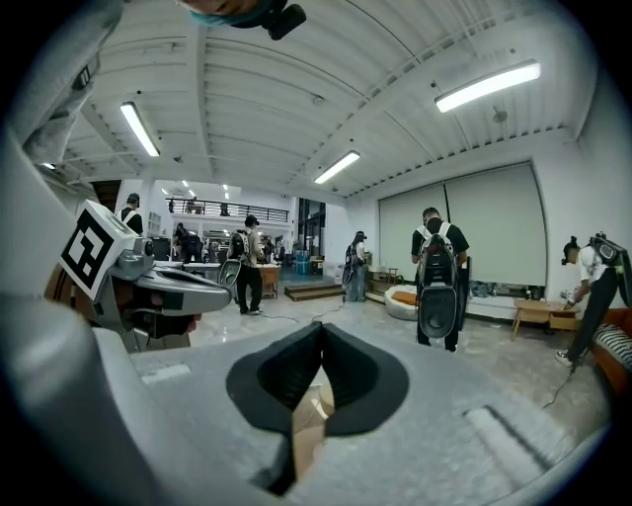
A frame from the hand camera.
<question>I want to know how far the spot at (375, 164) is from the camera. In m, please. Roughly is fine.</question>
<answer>About 2.80 m.</answer>
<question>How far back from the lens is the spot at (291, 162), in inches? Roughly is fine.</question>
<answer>About 112 in.</answer>
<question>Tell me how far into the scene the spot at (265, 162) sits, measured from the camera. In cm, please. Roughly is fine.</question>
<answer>About 276 cm.</answer>
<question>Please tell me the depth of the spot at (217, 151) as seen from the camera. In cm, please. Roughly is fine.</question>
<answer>About 219 cm.</answer>
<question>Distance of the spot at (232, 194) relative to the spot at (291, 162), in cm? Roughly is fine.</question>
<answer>About 392 cm.</answer>
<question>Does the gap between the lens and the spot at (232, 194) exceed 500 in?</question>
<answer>No.</answer>
